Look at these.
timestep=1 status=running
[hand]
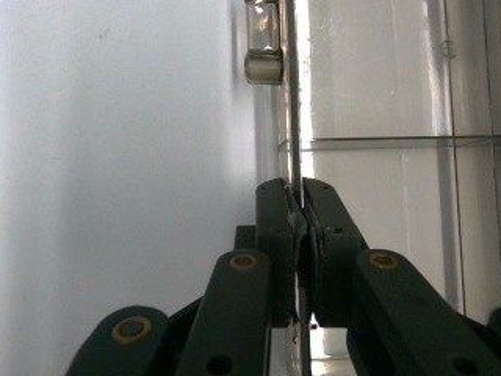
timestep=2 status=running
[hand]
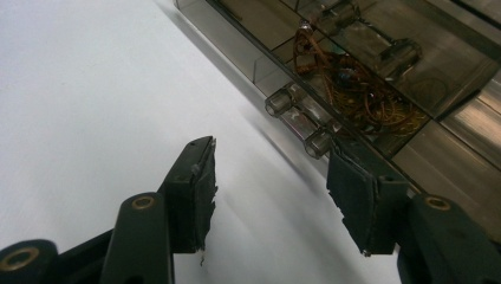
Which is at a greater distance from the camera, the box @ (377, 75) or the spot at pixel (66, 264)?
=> the box @ (377, 75)
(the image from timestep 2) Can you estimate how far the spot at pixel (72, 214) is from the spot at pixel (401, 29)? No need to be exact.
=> about 6 inches
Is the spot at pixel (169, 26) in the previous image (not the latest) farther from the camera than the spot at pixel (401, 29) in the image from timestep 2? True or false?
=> true
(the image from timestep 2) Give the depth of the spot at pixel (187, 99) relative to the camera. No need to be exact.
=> about 5 inches
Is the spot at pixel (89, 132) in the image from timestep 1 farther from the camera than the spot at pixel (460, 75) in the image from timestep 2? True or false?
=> true
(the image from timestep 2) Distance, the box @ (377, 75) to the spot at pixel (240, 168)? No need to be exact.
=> about 3 inches
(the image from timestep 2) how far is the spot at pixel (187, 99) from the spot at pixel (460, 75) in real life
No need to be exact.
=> about 5 inches
